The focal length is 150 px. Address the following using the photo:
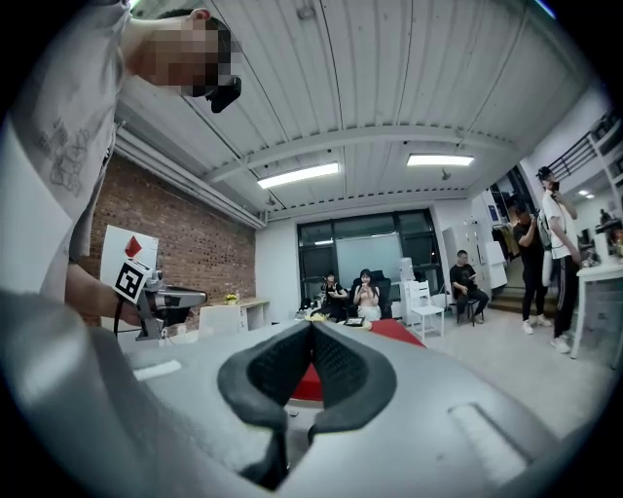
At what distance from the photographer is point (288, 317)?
10.858 ft

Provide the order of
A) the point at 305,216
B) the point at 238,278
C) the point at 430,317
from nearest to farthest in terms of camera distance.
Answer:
1. the point at 430,317
2. the point at 238,278
3. the point at 305,216

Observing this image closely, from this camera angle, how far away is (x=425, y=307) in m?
1.984

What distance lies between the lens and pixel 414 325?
236.1 cm

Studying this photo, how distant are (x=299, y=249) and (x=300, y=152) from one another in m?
2.487

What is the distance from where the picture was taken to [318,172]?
6.310 feet

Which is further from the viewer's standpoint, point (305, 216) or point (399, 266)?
point (305, 216)

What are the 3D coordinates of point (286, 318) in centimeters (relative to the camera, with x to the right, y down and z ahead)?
(-62.2, 169.5, 331.4)

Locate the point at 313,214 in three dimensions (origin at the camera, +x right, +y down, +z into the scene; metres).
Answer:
(0.035, -0.833, 3.547)

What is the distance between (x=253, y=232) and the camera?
12.576 ft

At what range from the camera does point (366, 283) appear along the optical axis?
2.238 meters

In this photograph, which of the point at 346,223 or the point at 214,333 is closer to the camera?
the point at 214,333

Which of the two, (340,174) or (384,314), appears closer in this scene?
(384,314)

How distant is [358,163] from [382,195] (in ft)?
4.488

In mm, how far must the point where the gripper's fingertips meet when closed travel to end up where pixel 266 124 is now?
2147

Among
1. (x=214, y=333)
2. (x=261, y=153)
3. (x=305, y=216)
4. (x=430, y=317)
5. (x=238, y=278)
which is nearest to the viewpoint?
(x=214, y=333)

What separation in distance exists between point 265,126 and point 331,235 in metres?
2.828

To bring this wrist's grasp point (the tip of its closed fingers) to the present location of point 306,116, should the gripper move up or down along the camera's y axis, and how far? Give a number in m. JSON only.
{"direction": "up", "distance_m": 1.622}

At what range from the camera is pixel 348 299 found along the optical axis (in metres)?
2.559

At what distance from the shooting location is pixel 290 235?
3.710 metres

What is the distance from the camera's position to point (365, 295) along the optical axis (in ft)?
7.124

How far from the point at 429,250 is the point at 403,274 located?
1.425m

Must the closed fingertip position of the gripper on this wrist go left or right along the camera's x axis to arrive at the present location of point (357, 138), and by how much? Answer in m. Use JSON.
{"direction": "right", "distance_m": 0.566}

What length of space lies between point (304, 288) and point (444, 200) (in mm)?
4369

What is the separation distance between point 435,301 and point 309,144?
12.713 ft

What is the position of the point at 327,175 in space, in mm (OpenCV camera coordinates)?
(277, -1344, 2538)

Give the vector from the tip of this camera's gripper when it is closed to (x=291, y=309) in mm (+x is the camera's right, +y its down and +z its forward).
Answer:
(-494, 1419, 3234)
